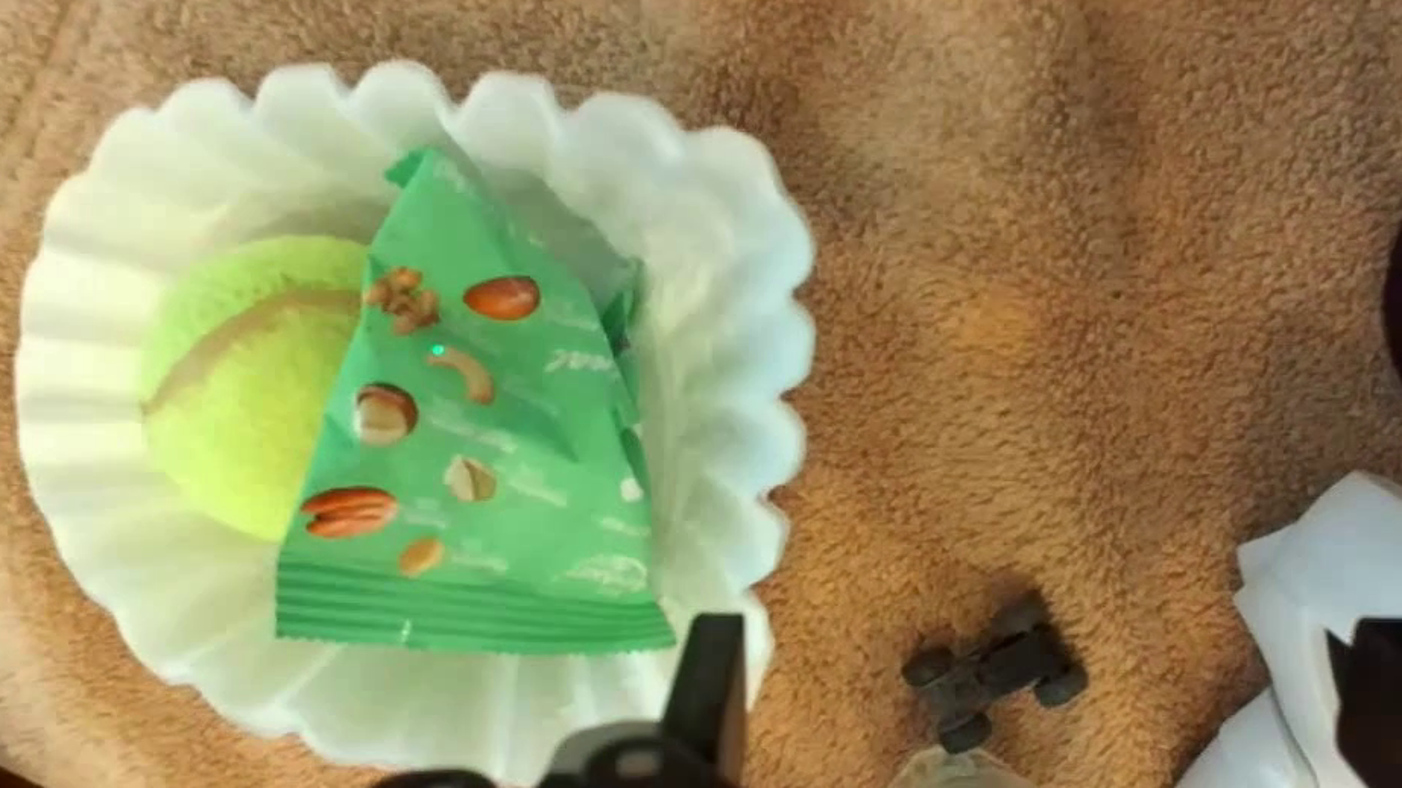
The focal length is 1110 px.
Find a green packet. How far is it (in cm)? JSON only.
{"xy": [467, 545], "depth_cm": 21.1}
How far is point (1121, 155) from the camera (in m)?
0.26
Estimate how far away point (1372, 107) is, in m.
0.26
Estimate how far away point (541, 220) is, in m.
0.22
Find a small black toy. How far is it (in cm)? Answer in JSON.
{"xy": [1021, 659], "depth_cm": 26.1}
